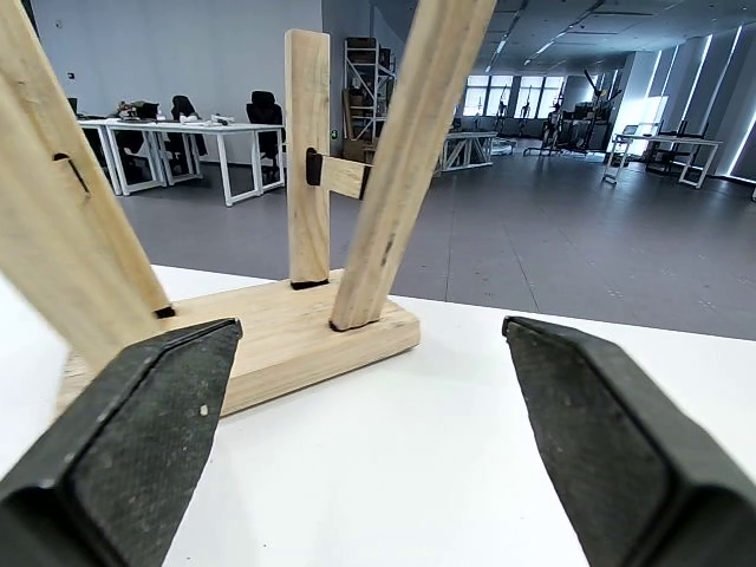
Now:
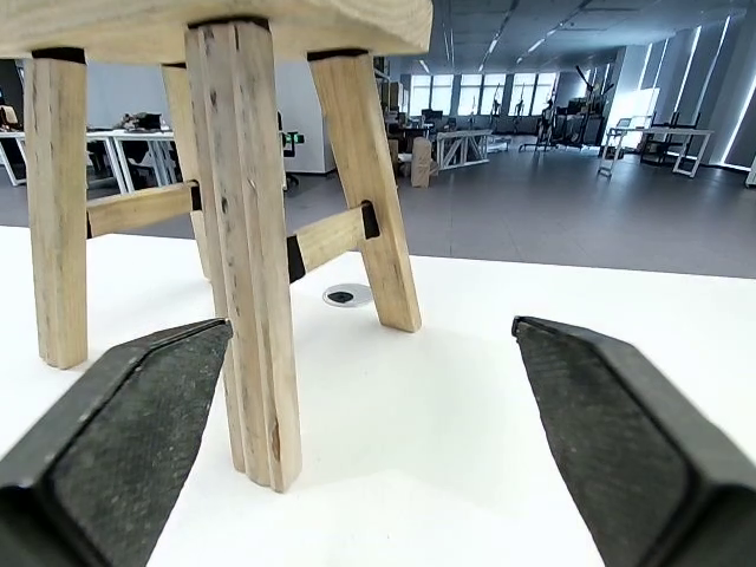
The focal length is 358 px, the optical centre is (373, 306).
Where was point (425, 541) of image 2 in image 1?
out of view
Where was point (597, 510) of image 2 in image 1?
on the gripper
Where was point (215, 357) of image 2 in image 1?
on the gripper
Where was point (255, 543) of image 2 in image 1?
out of view
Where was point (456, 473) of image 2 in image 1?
out of view
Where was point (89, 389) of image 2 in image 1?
on the gripper
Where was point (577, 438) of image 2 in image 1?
on the gripper
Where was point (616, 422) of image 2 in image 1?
on the gripper
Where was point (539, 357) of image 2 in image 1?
on the gripper
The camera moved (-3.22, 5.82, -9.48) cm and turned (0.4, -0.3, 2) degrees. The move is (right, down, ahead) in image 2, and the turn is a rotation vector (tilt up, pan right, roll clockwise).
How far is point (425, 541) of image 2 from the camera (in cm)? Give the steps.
In image 1: out of view, so can't triangulate
Depth ≈ 17.0 cm
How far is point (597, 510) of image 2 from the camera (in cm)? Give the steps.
In image 1: it moves with the camera, so can't triangulate
Depth ≈ 6.5 cm
